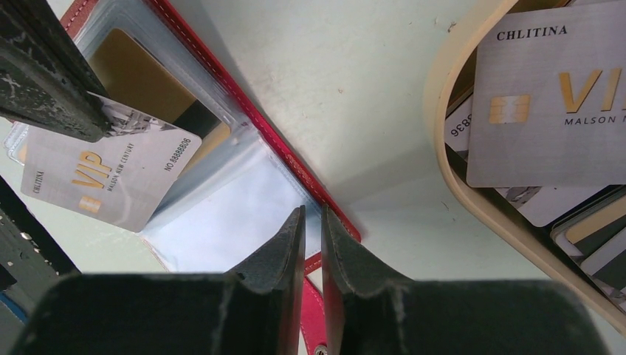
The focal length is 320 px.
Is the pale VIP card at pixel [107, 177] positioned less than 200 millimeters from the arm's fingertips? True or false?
true
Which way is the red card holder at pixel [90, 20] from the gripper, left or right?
The answer is left.
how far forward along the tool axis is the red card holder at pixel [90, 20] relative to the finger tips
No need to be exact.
3 centimeters.
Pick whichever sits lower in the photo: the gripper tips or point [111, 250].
In the photo, point [111, 250] appears lower than the gripper tips.
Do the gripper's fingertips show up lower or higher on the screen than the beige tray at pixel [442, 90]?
The gripper's fingertips are lower in the shot.
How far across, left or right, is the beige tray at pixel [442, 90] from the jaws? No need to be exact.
About 4 centimeters to the right.
